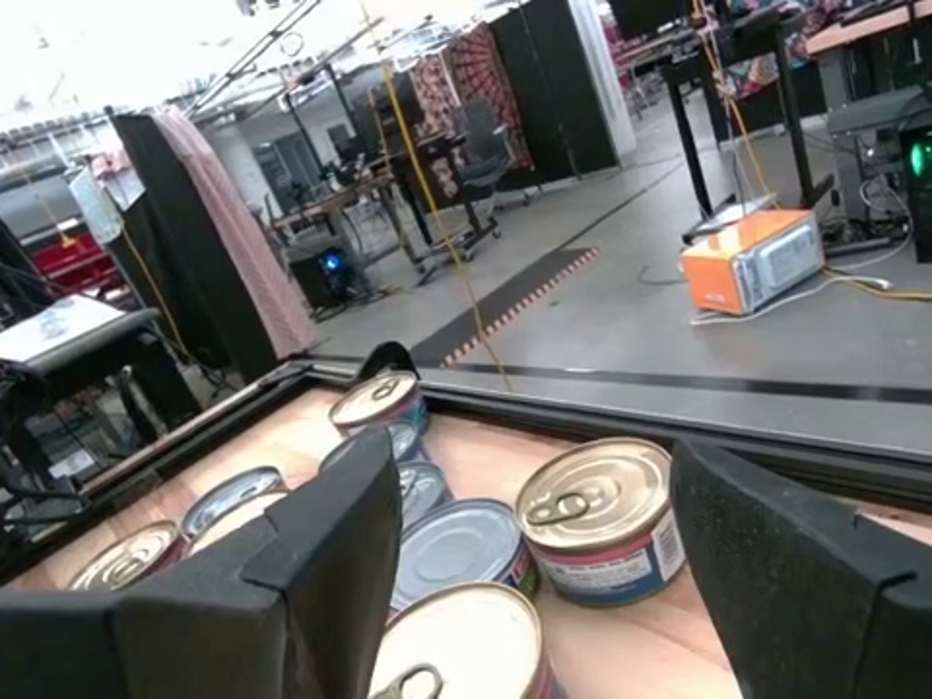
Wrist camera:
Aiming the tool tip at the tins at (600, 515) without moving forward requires 4.6cm to the right and 12.9cm down.
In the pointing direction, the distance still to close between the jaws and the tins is 16.9cm.
